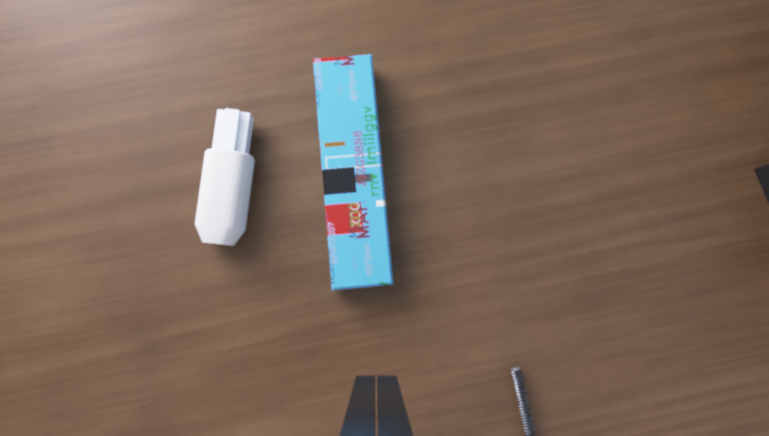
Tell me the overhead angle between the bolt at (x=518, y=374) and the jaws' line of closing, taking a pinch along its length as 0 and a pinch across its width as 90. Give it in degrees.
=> 79 deg
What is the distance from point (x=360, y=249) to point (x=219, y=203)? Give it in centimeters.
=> 5 centimeters
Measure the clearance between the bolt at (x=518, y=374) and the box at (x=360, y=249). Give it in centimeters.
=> 5 centimeters
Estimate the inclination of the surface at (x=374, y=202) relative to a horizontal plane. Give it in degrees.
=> 0 deg
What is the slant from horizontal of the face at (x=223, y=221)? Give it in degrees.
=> 5 deg
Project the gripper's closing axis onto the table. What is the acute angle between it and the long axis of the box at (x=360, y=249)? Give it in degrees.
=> 85 deg
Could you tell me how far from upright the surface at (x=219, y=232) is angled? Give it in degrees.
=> 66 deg
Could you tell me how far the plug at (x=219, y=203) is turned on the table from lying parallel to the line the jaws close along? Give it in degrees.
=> 84 deg
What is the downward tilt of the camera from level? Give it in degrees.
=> 84 deg
